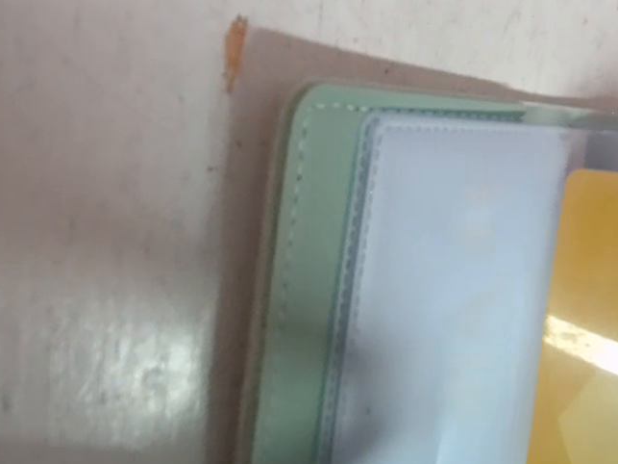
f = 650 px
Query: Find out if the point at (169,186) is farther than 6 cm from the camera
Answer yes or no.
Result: yes
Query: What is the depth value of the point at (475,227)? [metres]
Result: 0.112
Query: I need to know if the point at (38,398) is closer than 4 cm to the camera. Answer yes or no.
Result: no
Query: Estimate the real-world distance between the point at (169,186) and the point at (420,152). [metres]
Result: 0.039
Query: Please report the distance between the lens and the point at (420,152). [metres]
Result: 0.100
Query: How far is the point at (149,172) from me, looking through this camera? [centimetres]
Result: 8.5
